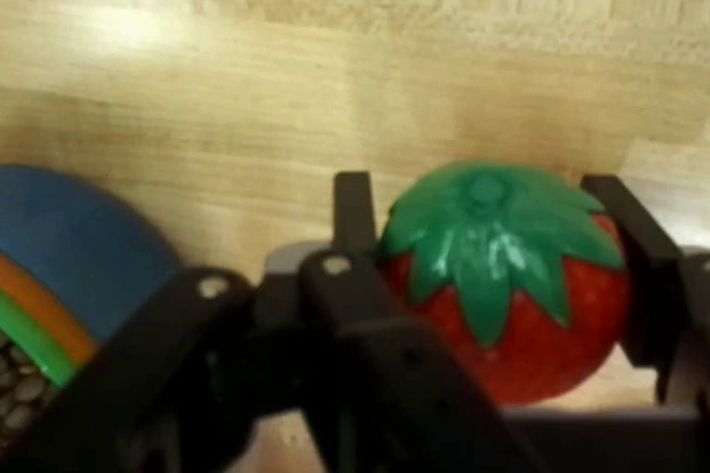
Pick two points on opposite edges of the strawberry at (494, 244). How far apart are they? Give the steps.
Physical size ≈ 4.4 cm
Edges: (430, 172), (601, 363)
Apparent size = √((601 - 430)² + (363 - 172)²) = 256 px
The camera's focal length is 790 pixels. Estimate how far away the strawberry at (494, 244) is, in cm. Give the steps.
Distance from the camera = focal length × physical size / apparent size = 790 × 4.4 / 256 = 13.6 cm
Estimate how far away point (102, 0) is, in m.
0.20
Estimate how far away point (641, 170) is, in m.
0.17
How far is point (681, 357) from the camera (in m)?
0.12
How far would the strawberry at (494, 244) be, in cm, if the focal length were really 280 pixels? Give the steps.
Distance from the camera = focal length × physical size / apparent size = 280 × 4.4 / 256 = 4.8 cm
